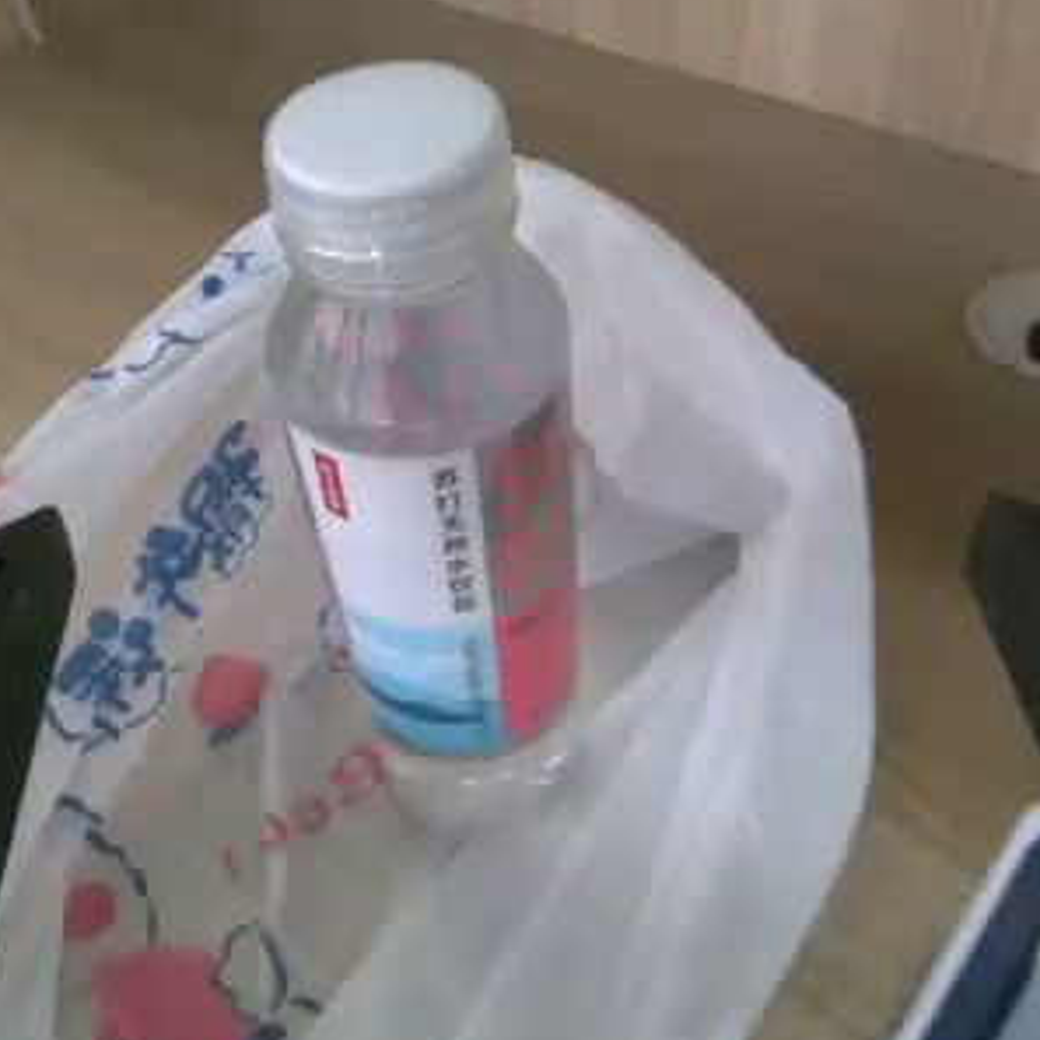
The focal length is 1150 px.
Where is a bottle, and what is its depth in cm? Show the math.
Location: (414, 341)
Edges: (290, 417), (570, 408)
Apparent size = sqrt((570 - 290)^2 + (417 - 408)^2) = 280 px
Actual size ≈ 5.3 cm
Distance = focal length * actual size / apparent size = 1150 * 5.3 / 280 = 21.8 cm
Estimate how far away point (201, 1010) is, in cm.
30.1
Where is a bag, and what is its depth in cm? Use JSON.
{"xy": [323, 992], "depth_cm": 30.0}
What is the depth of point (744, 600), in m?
0.325
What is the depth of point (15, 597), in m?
0.105
